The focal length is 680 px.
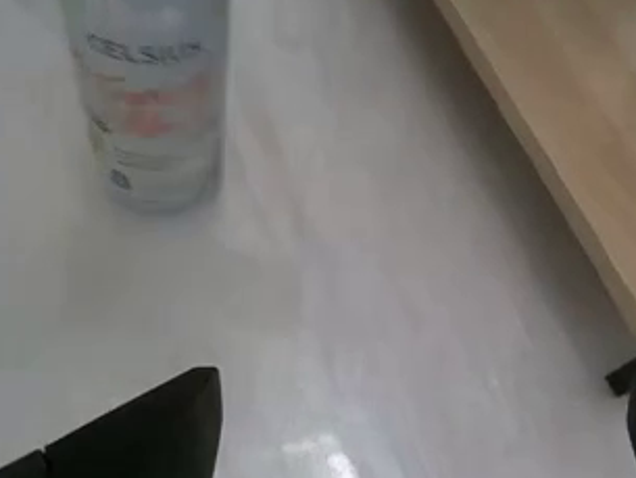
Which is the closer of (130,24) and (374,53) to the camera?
(130,24)

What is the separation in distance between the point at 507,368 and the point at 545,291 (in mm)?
48

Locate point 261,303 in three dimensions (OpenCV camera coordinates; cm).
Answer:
(-2.4, 2.9, 30.2)

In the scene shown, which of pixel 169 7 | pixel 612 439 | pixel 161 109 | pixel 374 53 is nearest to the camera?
pixel 169 7

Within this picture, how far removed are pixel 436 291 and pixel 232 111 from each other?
138 millimetres

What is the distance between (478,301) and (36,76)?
24.1 cm

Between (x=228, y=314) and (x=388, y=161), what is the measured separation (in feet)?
0.387

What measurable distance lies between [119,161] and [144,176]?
12 millimetres

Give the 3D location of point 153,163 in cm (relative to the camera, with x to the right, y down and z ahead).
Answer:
(-6.7, -3.0, 28.7)

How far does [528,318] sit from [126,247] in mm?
188

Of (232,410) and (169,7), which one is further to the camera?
(232,410)

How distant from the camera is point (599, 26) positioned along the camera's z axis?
1.180ft

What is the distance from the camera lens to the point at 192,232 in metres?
0.316

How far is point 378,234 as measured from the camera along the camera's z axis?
329 millimetres

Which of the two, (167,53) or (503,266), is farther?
(503,266)

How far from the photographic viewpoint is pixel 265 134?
0.350 meters

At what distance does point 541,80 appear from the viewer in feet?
1.091

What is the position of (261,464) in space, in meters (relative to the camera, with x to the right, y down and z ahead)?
(-0.022, 0.090, 0.268)

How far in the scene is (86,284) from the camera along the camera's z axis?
0.968ft

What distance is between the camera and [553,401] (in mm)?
297

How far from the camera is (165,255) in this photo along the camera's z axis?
1.008 feet

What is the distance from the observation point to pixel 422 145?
0.362 metres

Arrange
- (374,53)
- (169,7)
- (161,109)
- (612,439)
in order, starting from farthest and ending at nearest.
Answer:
1. (374,53)
2. (612,439)
3. (161,109)
4. (169,7)
